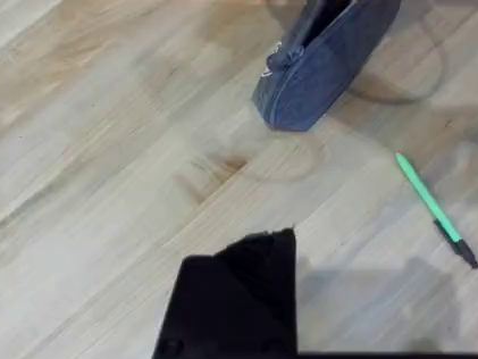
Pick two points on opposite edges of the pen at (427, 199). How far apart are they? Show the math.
Real span ≈ 14.4 cm
Endpoints: (396, 154), (474, 267)
Span in the image = √((474 − 396)² + (267 − 154)²) = 137 px
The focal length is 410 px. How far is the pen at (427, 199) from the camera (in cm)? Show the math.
Distance = focal length × real span ÷ span in the image = 410 × 14.4 ÷ 137 = 43.1 cm
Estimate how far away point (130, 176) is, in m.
0.466
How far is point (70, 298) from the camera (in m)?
0.441
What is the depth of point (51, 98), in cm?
48.8
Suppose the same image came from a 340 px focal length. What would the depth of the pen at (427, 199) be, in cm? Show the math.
Distance = focal length × real span ÷ span in the image = 340 × 14.4 ÷ 137 = 35.7 cm
